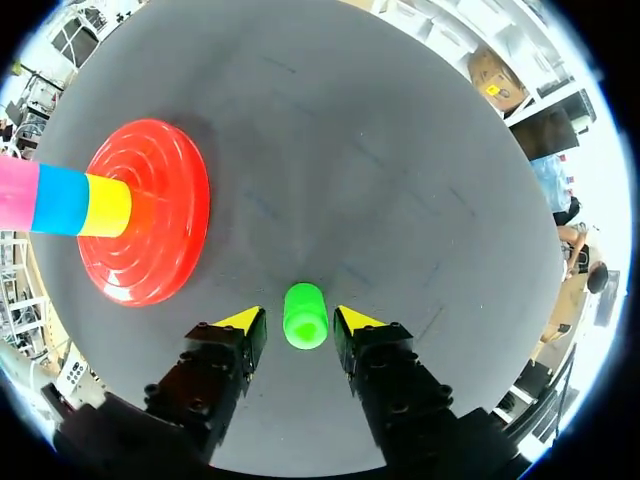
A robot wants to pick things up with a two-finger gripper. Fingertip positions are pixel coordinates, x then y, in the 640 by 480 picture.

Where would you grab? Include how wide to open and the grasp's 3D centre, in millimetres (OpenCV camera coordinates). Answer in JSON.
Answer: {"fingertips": [[269, 310], [336, 306]], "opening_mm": 44, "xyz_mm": [-3, 49, 132]}

